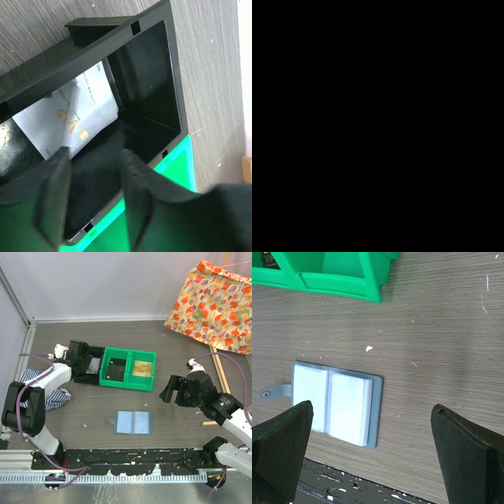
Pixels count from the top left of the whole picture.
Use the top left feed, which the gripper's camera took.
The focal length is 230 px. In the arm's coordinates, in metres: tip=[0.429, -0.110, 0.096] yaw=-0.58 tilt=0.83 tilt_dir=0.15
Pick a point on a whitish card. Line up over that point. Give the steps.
Whitish card: pixel (67, 112)
Going straight down, the gripper lands at: (49, 128)
Offset right in the image ≈ 0.018 m
Offset up in the image ≈ 0.011 m
Image right, in the arm's axes = (cos(yaw), sin(yaw)) = (cos(-0.58), sin(-0.58)) = (0.836, -0.548)
Image up, in the arm's axes = (-sin(yaw), cos(yaw)) = (0.548, 0.836)
Move = offset right * image right + offset up * image up = 0.018 * (0.836, -0.548) + 0.011 * (0.548, 0.836) = (0.021, -0.001) m
Target = tip + move = (0.429, -0.110) + (0.021, -0.001) = (0.450, -0.111) m
Length of the move = sqrt(0.021^2 + (-0.001)^2) = 0.021 m
Lined up to begin with (within 0.02 m)? 0.021 >= 0.02, so no
